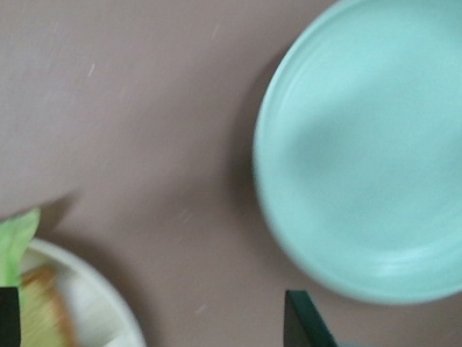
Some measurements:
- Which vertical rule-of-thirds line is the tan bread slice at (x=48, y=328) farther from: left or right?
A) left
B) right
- B
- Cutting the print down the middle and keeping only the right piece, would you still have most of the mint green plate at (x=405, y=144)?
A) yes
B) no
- A
